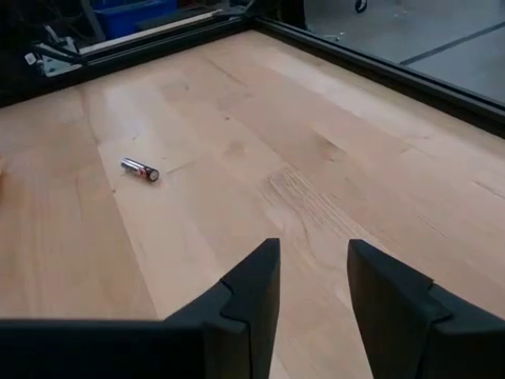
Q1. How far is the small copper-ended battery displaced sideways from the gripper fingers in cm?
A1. 13.4 cm left.

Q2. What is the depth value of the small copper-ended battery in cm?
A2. 30.2 cm.

